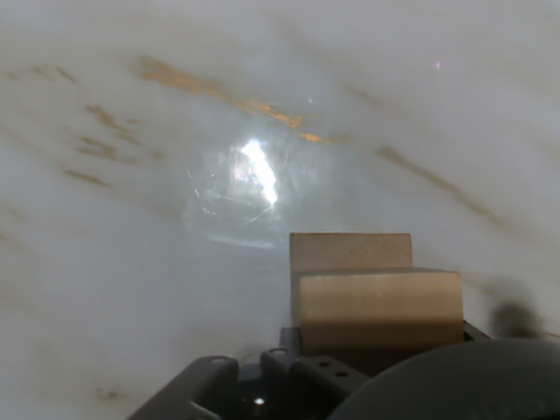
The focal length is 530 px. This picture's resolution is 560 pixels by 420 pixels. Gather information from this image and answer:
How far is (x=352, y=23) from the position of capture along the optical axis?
12.51 inches

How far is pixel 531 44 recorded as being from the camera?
1.037 ft

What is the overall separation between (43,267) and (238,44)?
0.174 m

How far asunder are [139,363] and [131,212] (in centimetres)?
8.7

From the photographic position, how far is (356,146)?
1.025ft

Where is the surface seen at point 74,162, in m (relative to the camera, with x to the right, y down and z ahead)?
(-0.121, -0.028, 0.312)

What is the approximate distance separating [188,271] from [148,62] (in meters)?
0.126

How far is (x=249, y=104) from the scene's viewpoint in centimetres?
31.4

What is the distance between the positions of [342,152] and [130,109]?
0.128 metres

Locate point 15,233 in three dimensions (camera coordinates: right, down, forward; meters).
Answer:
(-0.153, 0.014, 0.309)

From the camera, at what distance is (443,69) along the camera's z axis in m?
0.315

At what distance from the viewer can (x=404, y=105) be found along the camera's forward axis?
31.4cm

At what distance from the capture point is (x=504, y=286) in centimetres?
30.6

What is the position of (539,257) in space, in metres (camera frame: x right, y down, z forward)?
(0.151, 0.028, 0.307)

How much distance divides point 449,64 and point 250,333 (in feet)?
0.649

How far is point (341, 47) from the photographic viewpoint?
1.039 ft

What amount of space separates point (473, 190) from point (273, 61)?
14.1 centimetres

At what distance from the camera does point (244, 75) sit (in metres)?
0.316
